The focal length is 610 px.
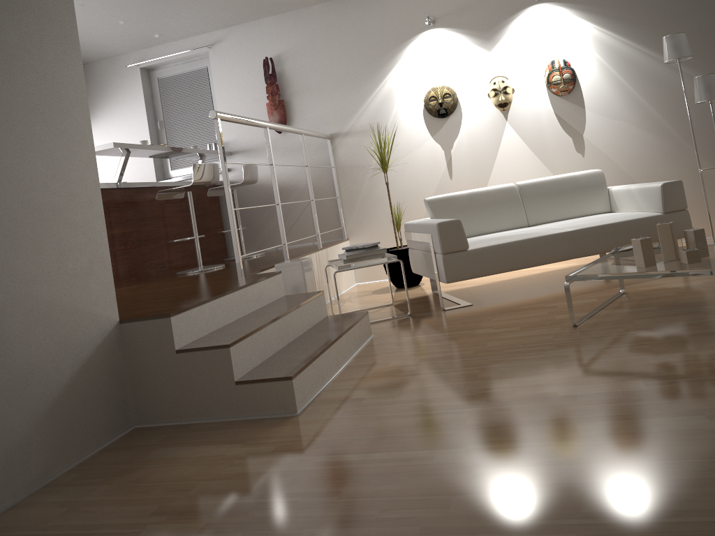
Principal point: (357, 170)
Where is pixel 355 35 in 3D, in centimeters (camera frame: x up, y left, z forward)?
(132, 2, 599)

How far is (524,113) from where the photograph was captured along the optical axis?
5.56 meters

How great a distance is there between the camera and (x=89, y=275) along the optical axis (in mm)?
2496

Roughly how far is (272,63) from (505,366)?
431 centimetres

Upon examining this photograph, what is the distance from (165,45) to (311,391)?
16.2 feet

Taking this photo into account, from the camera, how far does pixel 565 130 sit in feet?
17.9

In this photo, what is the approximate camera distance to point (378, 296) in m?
5.02

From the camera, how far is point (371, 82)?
594cm

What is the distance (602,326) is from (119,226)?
3500 millimetres

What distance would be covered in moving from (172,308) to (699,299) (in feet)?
8.61

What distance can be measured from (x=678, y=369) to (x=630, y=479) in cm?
85

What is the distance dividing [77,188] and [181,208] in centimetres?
310

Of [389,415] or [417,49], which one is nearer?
[389,415]

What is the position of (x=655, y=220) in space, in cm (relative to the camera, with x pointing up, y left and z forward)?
(-34, -200, 410)

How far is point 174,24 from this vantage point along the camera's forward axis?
5.98 meters

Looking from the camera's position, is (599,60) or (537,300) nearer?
(537,300)

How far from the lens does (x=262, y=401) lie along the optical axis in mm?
2440

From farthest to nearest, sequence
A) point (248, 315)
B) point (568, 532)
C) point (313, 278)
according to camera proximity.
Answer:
point (313, 278) → point (248, 315) → point (568, 532)

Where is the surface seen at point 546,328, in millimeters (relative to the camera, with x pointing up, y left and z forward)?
(-800, -955, 3092)

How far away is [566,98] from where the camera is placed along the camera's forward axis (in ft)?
17.9

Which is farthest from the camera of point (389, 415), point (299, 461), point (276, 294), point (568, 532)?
point (276, 294)

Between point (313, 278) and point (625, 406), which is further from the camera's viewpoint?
point (313, 278)

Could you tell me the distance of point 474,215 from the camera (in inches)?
179
